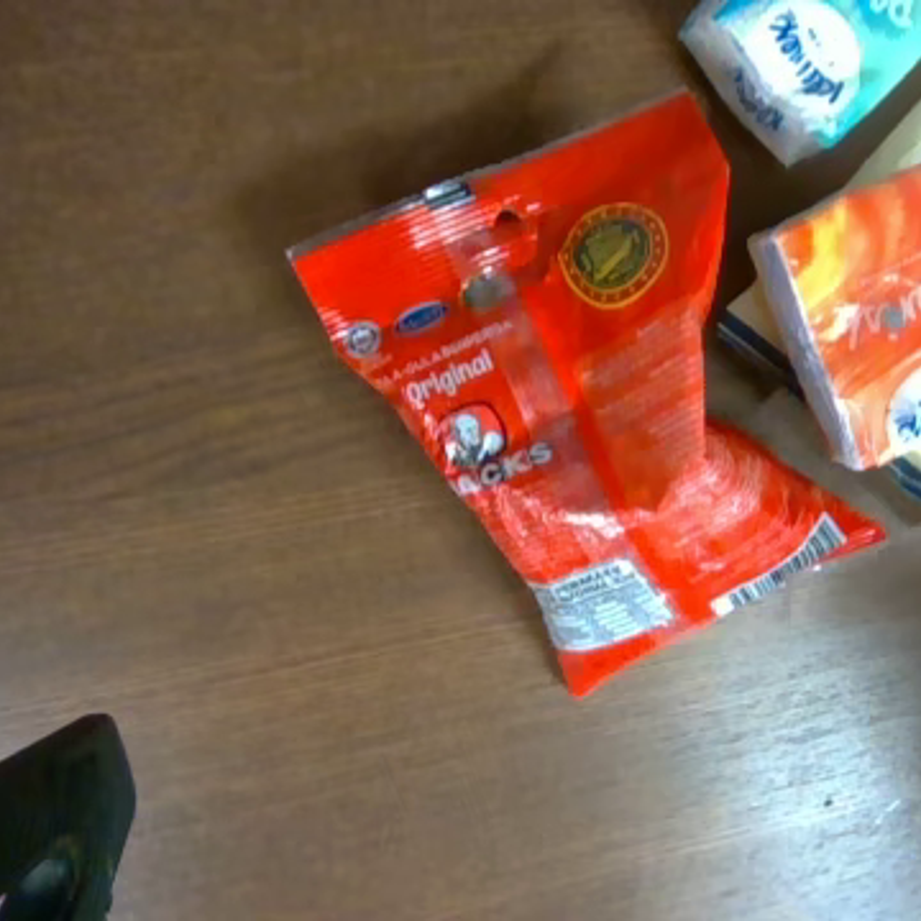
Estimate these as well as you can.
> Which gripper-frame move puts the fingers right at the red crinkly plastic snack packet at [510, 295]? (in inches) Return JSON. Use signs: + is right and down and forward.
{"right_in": -0.3, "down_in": -0.6, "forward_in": 5.6}
